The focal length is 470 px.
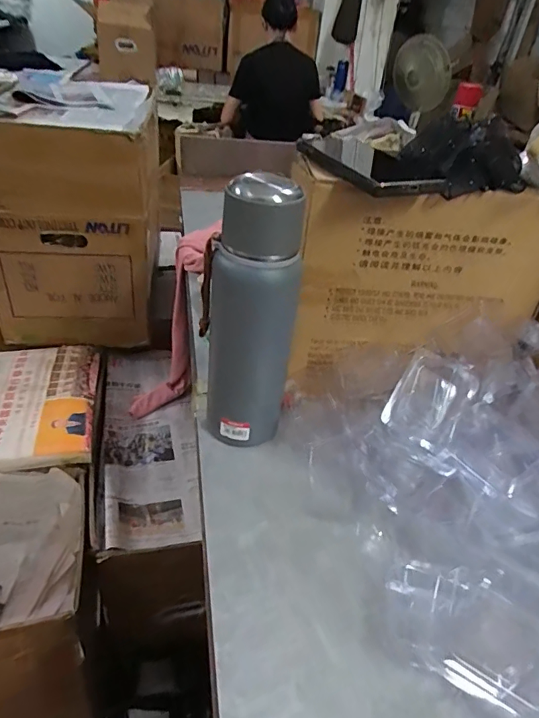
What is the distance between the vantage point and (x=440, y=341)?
56.3 cm

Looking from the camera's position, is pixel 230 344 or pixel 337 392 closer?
pixel 230 344

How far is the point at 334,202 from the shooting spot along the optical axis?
1.506 ft

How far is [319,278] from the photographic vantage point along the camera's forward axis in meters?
0.503

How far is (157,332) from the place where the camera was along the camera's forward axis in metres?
1.204

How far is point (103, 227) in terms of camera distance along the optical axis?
97.6cm

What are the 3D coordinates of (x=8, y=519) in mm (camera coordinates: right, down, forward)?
(-515, 316, 923)

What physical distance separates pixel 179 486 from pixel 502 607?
2.108ft

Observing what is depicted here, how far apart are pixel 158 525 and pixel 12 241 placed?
2.159ft

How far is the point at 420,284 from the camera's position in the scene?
1.693 feet

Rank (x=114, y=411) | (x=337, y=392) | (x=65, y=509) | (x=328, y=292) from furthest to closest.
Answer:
(x=114, y=411) → (x=65, y=509) → (x=337, y=392) → (x=328, y=292)

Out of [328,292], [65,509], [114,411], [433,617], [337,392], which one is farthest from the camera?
[114,411]

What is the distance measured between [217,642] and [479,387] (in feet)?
1.122

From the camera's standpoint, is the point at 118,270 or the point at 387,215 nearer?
the point at 387,215

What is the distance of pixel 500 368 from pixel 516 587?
207 millimetres

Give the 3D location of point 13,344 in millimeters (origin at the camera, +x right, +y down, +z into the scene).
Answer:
(-618, -35, 1131)

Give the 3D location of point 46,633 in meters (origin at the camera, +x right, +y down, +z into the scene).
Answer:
(-0.326, 0.401, 0.684)

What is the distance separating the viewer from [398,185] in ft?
1.328

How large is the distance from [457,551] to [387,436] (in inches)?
4.79

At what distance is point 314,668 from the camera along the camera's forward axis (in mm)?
355

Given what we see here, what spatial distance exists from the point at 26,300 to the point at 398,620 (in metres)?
1.025

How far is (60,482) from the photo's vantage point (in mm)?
893

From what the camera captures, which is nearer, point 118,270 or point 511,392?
point 511,392
